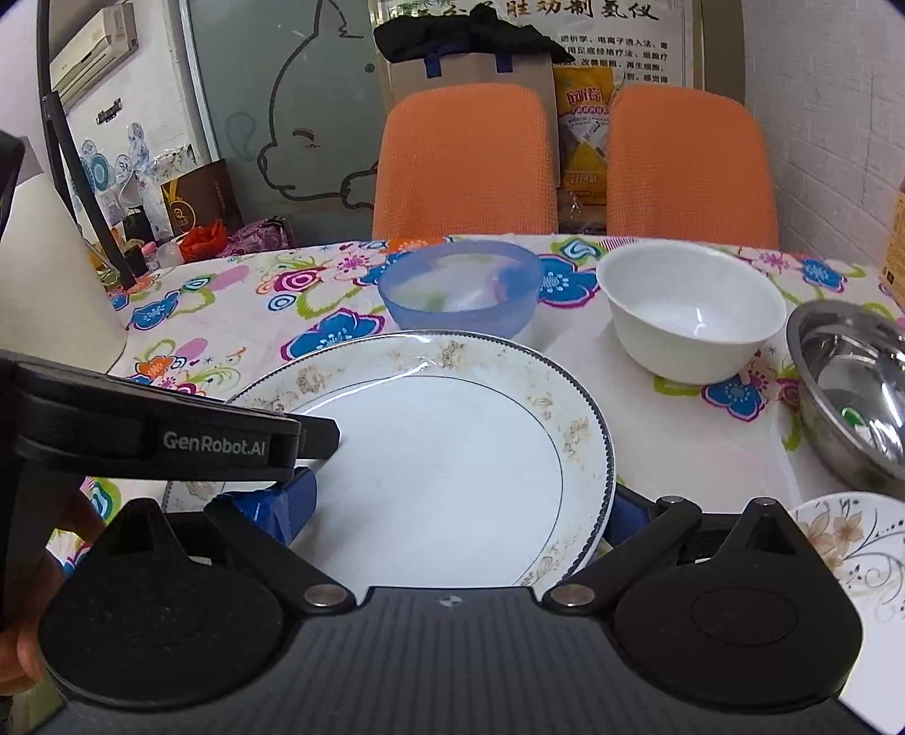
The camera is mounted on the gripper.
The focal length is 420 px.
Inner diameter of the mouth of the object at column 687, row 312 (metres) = 0.10
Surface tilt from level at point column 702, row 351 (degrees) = 67
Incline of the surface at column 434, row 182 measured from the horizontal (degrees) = 70
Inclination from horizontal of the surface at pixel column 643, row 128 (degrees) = 67
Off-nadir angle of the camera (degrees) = 51
